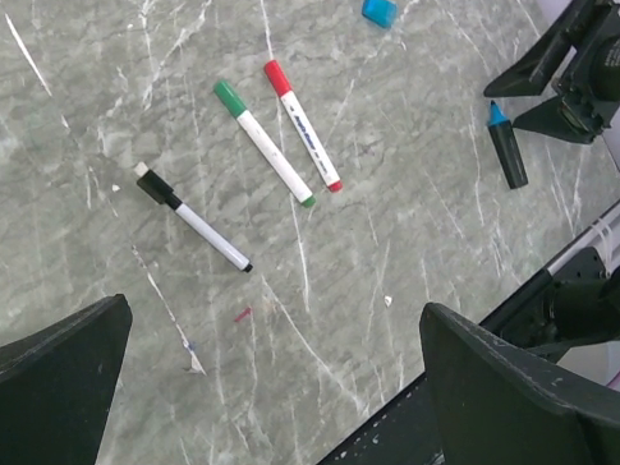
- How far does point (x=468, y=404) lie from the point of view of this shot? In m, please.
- Roughly 0.107m
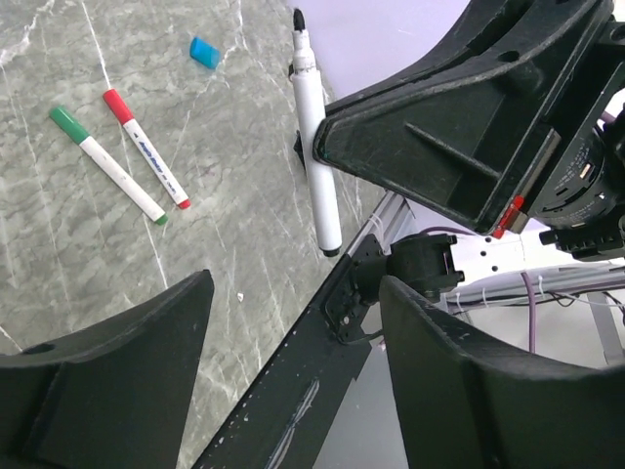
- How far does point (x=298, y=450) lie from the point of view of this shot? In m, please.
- Roughly 0.398m
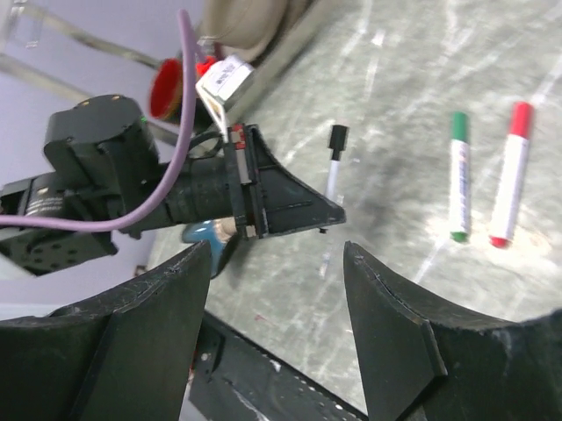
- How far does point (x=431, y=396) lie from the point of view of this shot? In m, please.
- Roughly 0.064m
